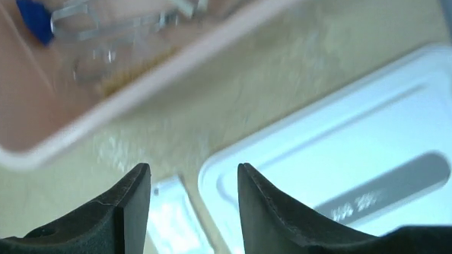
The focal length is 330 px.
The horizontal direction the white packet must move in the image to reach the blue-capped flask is left.
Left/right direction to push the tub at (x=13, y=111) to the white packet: right.
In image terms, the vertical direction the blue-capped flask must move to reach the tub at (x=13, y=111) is down.
